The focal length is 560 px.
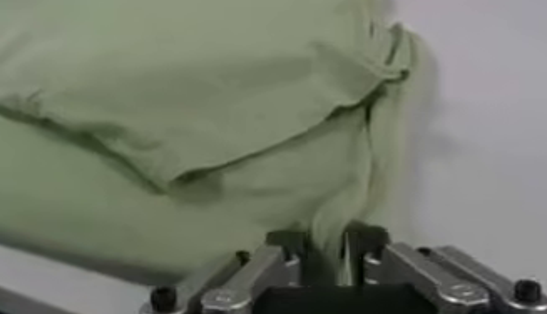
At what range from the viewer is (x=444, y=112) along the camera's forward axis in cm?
34.0

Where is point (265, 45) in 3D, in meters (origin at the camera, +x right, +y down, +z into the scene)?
(-0.005, -0.073, 0.359)

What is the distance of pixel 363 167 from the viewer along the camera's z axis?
294 mm

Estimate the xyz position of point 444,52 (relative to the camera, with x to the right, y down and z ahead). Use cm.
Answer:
(12.2, -7.5, 38.4)

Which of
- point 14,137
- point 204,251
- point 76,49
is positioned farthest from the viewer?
point 76,49

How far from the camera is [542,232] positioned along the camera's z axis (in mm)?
281

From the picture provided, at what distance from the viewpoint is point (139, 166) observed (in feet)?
0.946

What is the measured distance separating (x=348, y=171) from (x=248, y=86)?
0.086m

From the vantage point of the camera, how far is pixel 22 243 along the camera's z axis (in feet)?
0.866

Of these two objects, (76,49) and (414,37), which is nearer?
(76,49)

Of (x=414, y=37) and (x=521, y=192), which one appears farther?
(x=414, y=37)

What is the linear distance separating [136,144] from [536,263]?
0.212 metres

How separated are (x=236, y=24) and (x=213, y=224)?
0.162 m

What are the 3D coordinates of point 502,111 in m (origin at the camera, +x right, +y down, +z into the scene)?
(0.147, -0.030, 0.345)

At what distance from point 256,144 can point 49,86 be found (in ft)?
0.410

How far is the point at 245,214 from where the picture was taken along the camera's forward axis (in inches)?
10.85

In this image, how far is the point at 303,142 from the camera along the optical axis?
307 millimetres

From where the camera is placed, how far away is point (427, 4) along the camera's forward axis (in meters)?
0.428

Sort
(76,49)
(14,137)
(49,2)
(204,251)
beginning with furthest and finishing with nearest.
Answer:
1. (49,2)
2. (76,49)
3. (14,137)
4. (204,251)

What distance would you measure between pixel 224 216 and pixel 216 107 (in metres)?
0.075

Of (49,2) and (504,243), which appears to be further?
(49,2)

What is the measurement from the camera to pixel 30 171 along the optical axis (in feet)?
0.950
